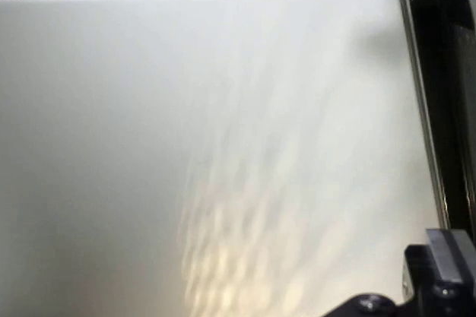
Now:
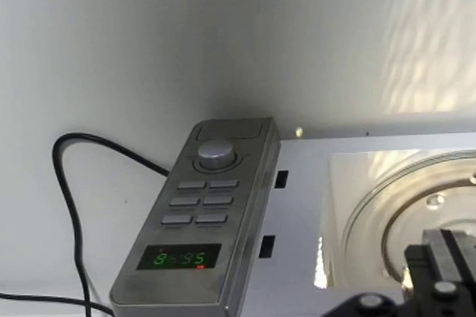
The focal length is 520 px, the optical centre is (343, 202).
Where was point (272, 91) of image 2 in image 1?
[58, 314]
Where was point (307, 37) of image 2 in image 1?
[93, 258]
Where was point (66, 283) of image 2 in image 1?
out of view
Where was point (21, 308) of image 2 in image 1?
out of view
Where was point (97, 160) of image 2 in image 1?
out of view
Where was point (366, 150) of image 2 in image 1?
out of view
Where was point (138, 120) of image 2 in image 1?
out of view
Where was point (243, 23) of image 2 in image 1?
[17, 241]
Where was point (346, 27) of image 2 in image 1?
[137, 250]
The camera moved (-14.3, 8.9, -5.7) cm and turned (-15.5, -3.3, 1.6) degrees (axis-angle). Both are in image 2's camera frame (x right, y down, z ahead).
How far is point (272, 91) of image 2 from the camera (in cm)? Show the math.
In image 1: (58, 314)
Lens distortion: small
Corrected for the turn = (58, 314) rotated by (15.5, 3.3, -1.6) degrees = (103, 178)
Parallax in x = 103 - 272 = -169 px
Pixels from centre = 103 - 343 = -240 px
Depth = (focal length · move right - pixels from centre · move ahead) / parallax = (520 · (-14.3) - (-240) · (-5.7)) / (-169) = (-7436 - 1368) / (-169) = -8804 / (-169) = 52.1 cm
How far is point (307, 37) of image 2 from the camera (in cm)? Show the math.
In image 1: (93, 258)
Lens distortion: small
Corrected for the turn = (93, 258) rotated by (15.5, 3.3, -1.6) degrees = (127, 123)
Parallax in x = 127 - 307 = -180 px
Pixels from centre = 127 - 343 = -216 px
Depth = (focal length · move right - pixels from centre · move ahead) / parallax = (520 · (-14.3) - (-216) · (-5.7)) / (-180) = (-7436 - 1231.2) / (-180) = -8667.2 / (-180) = 48.2 cm
